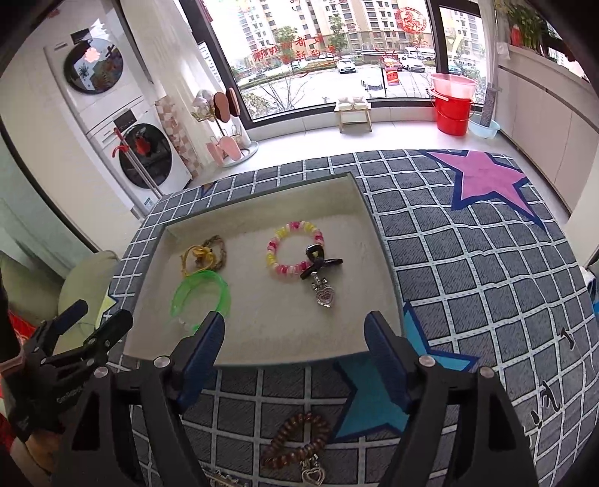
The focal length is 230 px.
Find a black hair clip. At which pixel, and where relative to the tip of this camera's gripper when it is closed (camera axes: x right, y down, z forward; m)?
[318,262], offset (0.023, -0.030, 0.089)

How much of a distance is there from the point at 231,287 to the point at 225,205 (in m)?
0.12

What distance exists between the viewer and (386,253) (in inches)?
7.33

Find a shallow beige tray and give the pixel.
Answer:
(285, 356)

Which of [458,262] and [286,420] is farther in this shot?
[458,262]

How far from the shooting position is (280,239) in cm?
26.7

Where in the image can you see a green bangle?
(202, 292)

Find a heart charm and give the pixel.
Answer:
(313, 476)

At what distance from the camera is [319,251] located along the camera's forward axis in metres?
0.22

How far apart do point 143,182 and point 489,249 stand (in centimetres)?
169.4

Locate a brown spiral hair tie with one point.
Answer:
(296, 442)

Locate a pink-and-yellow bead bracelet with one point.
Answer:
(294, 249)

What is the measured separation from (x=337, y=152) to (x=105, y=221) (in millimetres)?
1414

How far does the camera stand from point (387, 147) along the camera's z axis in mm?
1308

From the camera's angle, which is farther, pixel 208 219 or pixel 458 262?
pixel 208 219

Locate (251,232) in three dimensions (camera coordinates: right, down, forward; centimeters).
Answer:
(-5.3, -3.0, 29.1)

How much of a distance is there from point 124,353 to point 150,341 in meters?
0.04

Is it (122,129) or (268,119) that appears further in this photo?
(268,119)

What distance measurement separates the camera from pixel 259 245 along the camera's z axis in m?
0.27

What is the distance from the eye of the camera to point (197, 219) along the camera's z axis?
0.31 metres

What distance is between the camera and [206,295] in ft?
0.81

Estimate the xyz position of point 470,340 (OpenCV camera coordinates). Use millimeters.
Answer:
(152, 73, 144)

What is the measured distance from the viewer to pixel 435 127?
4.412ft
